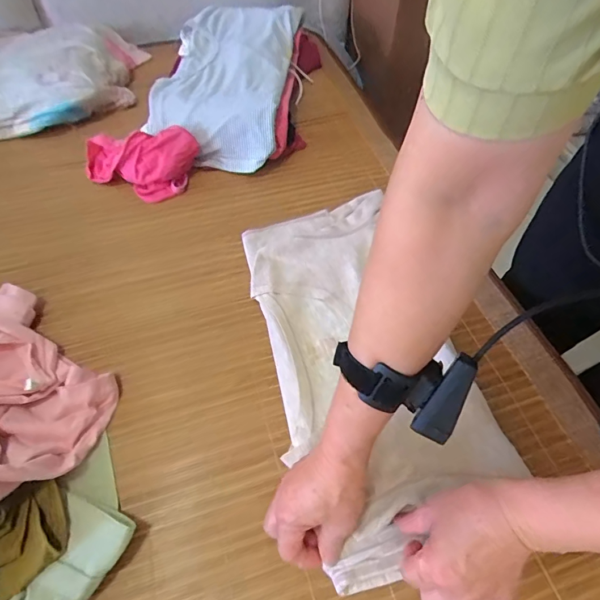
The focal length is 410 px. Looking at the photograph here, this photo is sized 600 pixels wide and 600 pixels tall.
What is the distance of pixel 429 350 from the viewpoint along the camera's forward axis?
0.30m

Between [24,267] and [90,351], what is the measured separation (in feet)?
0.62

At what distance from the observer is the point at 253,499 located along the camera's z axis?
42.3 centimetres

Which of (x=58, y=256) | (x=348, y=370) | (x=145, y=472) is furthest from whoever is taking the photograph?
(x=58, y=256)

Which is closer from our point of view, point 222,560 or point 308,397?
point 222,560

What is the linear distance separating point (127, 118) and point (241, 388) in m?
0.65

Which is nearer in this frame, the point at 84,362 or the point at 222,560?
the point at 222,560

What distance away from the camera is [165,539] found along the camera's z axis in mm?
403

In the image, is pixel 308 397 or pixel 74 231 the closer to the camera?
pixel 308 397

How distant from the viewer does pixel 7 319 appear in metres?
0.51

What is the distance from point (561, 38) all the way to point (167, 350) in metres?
0.48

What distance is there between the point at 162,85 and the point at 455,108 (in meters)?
0.68

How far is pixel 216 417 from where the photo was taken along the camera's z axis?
1.535 feet

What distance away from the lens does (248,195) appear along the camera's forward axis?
68.1cm

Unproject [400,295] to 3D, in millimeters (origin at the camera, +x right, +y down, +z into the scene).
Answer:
(66, -3, 271)

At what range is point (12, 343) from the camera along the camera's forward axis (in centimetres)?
48.1

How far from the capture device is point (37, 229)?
64.4 centimetres

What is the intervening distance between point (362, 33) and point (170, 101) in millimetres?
675

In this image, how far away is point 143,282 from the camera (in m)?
0.58

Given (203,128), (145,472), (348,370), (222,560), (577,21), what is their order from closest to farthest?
(577,21), (348,370), (222,560), (145,472), (203,128)

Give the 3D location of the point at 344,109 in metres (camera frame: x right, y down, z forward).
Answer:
(0.091, -0.392, 0.843)

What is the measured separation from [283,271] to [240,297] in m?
0.07

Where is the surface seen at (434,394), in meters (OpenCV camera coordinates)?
(0.103, 0.073, 0.315)
